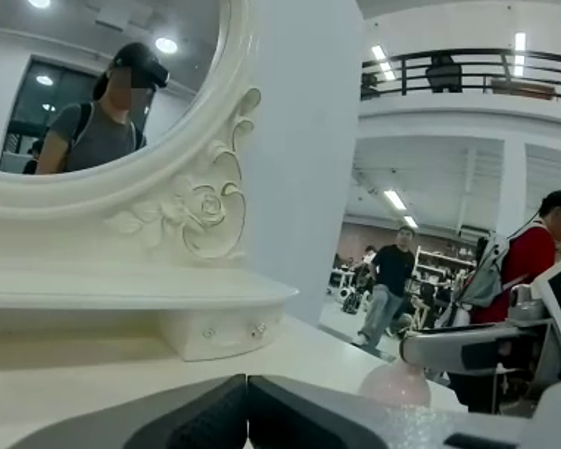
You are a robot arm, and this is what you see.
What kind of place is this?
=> It is a large indoor workspace with an upper level behind a railing.
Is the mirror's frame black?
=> No, the mirror's frame is a creamy white.
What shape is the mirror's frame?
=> Rounded, like an oval
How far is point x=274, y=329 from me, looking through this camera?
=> approximately 12.0 inches
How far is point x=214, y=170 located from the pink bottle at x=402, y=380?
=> approximately 14.1 inches
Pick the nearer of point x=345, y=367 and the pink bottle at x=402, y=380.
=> the pink bottle at x=402, y=380
